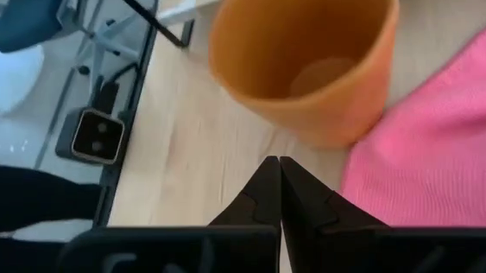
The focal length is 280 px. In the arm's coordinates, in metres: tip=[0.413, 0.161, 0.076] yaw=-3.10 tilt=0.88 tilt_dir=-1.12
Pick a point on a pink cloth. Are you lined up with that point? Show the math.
Pink cloth: pixel (441, 165)
Going straight down, the gripper lands at: (330, 198)
Error right in the image ≈ 0.062 m
Error up in the image ≈ 0.008 m
Image right, in the arm's axes = (cos(yaw), sin(yaw)) = (cos(-3.10), sin(-3.10)) = (-0.999, -0.042)
Image up, in the arm's axes = (-sin(yaw), cos(yaw)) = (0.042, -0.999)
Move = error right × image right + error up × image up = 0.062 × (-0.999, -0.042) + 0.008 × (0.042, -0.999) = (-0.062, -0.011) m
New position = tip + move = (0.413, 0.161) + (-0.062, -0.011) = (0.351, 0.150) m
Length of the move = √((-0.062)² + (-0.011)²) = 0.063 m
Lined up (within 0.02 m)? 0.063 ≥ 0.02, so no
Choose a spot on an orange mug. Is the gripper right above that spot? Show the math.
Orange mug: pixel (301, 47)
Going straight down, the gripper lands at: (330, 198)
Error right in the image ≈ -0.002 m
Error up in the image ≈ 0.097 m
Image right, in the arm's axes = (cos(yaw), sin(yaw)) = (cos(-3.10), sin(-3.10)) = (-0.999, -0.042)
Image up, in the arm's axes = (-sin(yaw), cos(yaw)) = (0.042, -0.999)
Move = error right × image right + error up × image up = -0.002 × (-0.999, -0.042) + 0.097 × (0.042, -0.999) = (0.006, -0.097) m
New position = tip + move = (0.413, 0.161) + (0.006, -0.097) = (0.419, 0.064) m
Length of the move = √(0.006² + (-0.097)²) = 0.097 m
Lined up (within 0.02 m)? 0.097 ≥ 0.02, so no
